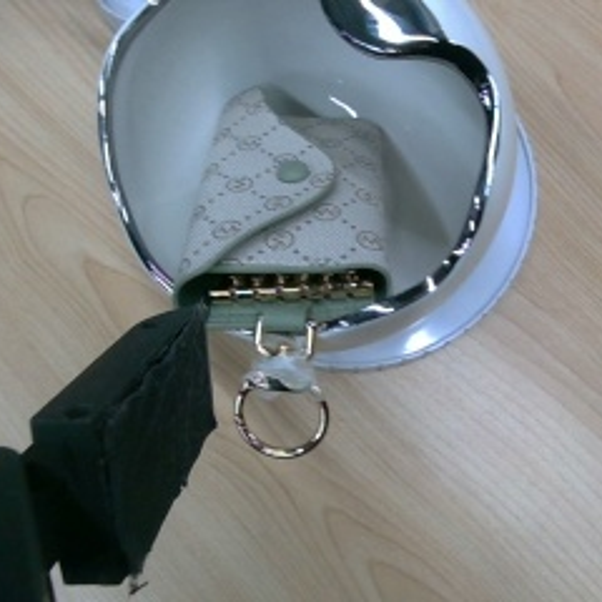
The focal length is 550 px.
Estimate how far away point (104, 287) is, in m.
0.244
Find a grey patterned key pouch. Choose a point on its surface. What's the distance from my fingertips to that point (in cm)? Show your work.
Where the fingertips would meet: at (413, 332), depth ≈ 11.2 cm
Grey patterned key pouch: at (284, 257), depth ≈ 16.0 cm
Forward = object depth − fingertip depth = 16.0 − 11.2 = 4.8 cm
Right of the fingertips ≈ -3.4 cm
Down from the fingertips ≈ -1.9 cm
Distance = √(forward² + right² + down²) = √(4.8² + (-3.4)² + (-1.9)²) = 6.2 cm
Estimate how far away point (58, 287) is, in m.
0.244
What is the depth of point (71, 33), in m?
0.270
